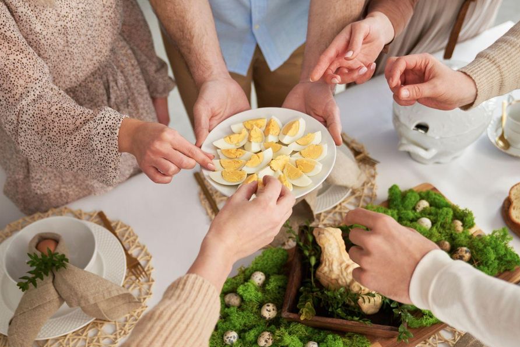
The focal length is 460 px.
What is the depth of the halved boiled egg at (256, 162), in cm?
120.8
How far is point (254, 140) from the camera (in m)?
1.223
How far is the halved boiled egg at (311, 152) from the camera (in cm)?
116.6
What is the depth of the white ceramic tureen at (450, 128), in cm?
127.2
